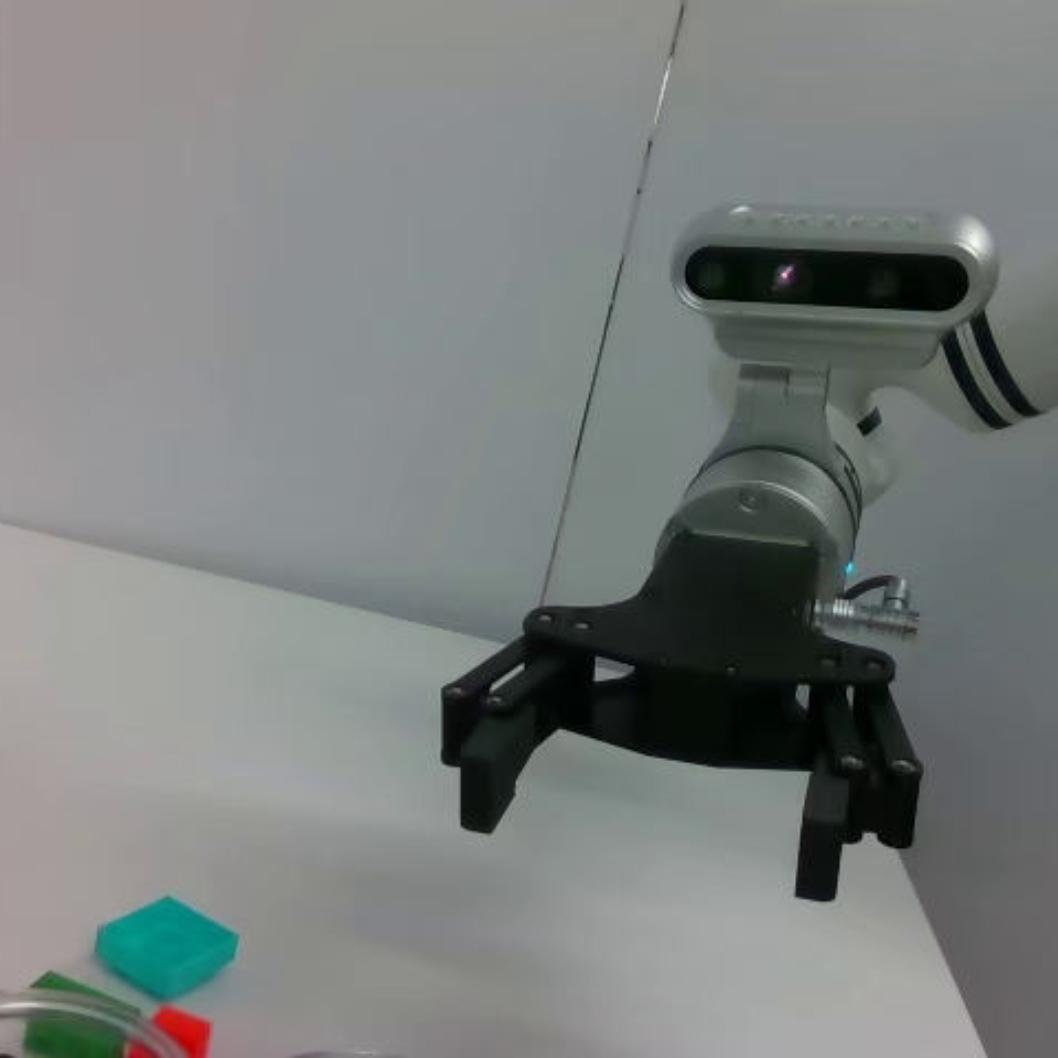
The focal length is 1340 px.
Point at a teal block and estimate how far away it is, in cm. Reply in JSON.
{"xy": [166, 946], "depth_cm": 42.1}
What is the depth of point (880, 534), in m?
0.825
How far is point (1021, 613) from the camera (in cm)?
83.2
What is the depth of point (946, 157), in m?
0.785
